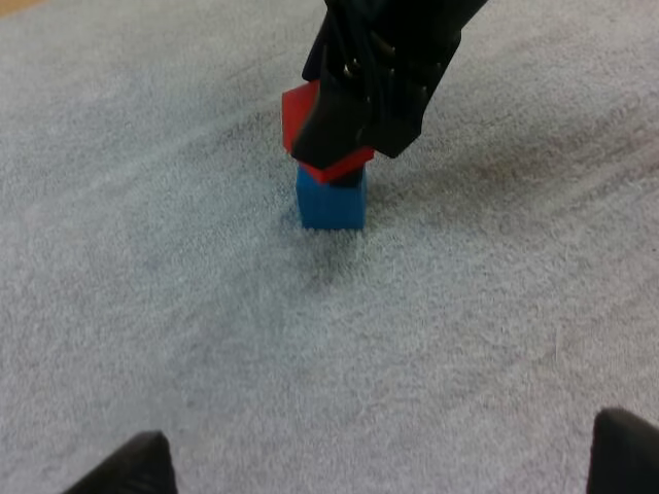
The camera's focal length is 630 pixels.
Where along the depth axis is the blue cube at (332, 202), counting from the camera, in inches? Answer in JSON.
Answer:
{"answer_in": 14.8}
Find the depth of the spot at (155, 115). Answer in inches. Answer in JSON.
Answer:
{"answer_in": 18.8}
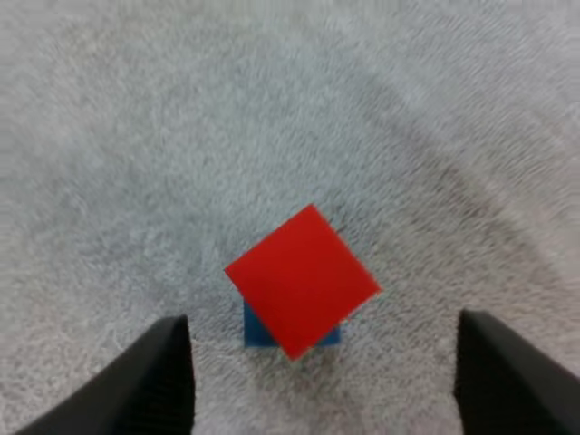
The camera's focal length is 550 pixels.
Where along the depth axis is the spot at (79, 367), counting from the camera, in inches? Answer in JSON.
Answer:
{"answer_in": 10.4}
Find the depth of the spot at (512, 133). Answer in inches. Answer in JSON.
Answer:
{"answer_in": 11.6}
